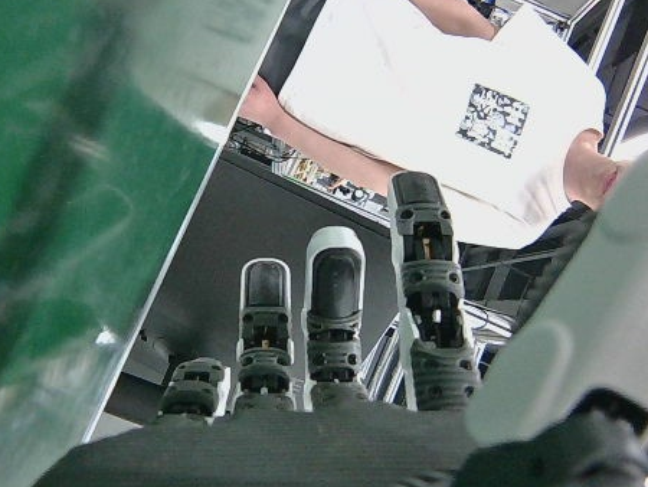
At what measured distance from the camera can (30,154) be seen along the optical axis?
0.09 metres

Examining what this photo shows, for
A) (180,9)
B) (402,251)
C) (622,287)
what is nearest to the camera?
(622,287)

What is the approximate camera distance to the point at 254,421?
9.4 centimetres

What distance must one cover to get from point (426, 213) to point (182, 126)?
0.254 feet

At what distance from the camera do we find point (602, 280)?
75mm

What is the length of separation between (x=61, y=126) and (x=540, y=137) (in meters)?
1.43

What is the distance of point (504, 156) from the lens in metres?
1.42

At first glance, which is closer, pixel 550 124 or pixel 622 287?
pixel 622 287

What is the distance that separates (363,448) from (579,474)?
2.9 centimetres

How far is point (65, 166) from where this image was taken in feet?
0.35

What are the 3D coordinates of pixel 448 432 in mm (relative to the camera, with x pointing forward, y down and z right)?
(93, 26, 17)

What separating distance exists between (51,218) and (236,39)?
112 mm

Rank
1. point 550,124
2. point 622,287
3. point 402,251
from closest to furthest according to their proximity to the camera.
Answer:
point 622,287, point 402,251, point 550,124

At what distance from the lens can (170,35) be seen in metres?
0.13

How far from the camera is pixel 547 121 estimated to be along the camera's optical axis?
1.42m

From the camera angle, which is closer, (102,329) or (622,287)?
(622,287)

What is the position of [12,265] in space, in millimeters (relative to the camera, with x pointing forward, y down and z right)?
(102, 4, -49)

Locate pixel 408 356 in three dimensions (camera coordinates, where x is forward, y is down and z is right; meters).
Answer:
(0.193, 0.032, 0.024)

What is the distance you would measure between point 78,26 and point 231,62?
0.13 metres

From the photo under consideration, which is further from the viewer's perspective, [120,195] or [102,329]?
[102,329]

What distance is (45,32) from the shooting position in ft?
0.26

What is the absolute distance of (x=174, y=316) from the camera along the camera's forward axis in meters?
0.64

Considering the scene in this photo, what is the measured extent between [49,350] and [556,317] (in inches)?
4.32
